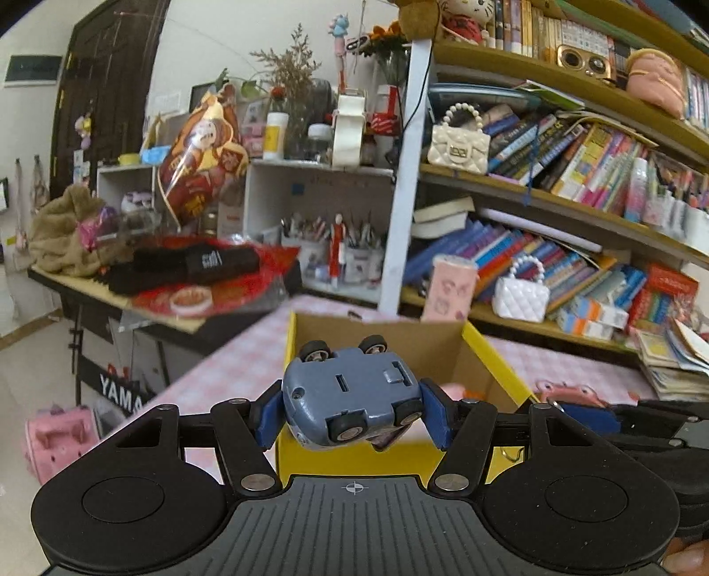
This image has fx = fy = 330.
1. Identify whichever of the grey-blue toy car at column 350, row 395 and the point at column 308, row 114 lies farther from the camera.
The point at column 308, row 114 lies farther out.
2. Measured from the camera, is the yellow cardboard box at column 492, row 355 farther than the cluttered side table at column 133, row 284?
No
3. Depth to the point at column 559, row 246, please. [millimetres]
The depth is 653 mm.
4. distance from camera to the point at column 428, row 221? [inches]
It's 27.0 in away.
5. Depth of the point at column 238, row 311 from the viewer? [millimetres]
That's 578 mm.
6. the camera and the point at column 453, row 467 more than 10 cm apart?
No
